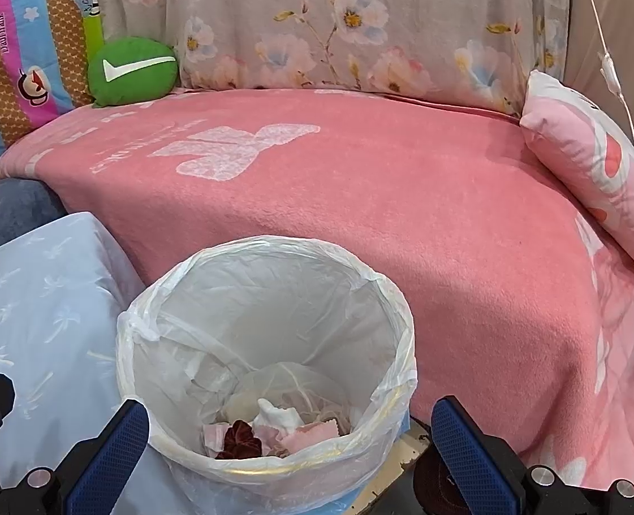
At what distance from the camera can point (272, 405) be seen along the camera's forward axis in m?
0.38

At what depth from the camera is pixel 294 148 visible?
1.763 ft

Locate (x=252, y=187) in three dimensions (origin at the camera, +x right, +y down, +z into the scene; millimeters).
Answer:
(-77, -86, 421)

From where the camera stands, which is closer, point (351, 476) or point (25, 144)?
point (351, 476)

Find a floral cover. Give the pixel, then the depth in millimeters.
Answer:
(344, 12), 770 millimeters

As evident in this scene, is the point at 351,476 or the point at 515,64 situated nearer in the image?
the point at 351,476

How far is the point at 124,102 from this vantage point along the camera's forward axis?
41.51 inches

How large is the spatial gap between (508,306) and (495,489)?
0.26 meters

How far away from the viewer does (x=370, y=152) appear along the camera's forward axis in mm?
523

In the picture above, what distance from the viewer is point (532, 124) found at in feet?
1.41

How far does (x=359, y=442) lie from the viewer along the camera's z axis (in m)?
0.19

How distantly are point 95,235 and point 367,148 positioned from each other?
430 mm

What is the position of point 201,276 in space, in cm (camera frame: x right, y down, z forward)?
(-11.9, 1.8, 34.7)

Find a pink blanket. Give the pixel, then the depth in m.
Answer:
[373,193], 0.415 m

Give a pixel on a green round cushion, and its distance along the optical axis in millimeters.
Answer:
(133, 72), 1024 millimeters

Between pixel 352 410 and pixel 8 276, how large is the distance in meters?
0.51

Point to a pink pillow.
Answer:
(594,153)

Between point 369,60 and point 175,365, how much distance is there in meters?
0.89

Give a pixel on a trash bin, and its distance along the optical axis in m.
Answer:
[361, 317], 0.348 m

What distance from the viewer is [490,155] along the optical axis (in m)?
0.54

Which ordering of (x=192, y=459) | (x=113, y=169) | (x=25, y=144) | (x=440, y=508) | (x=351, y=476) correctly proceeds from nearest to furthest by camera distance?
(x=192, y=459)
(x=351, y=476)
(x=440, y=508)
(x=113, y=169)
(x=25, y=144)

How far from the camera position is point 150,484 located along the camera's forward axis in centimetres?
17.3
